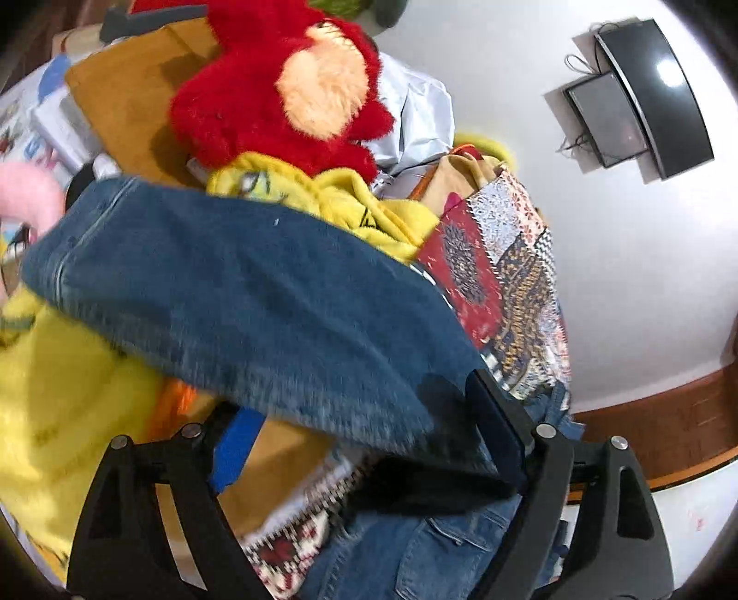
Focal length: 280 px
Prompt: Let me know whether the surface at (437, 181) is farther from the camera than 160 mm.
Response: yes

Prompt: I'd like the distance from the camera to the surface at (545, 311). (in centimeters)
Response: 57.1

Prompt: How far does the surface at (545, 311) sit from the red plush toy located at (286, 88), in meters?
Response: 0.651

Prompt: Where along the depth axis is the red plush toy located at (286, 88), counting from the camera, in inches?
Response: 7.5

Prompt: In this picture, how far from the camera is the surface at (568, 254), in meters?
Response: 1.284

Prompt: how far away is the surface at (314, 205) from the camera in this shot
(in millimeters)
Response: 212

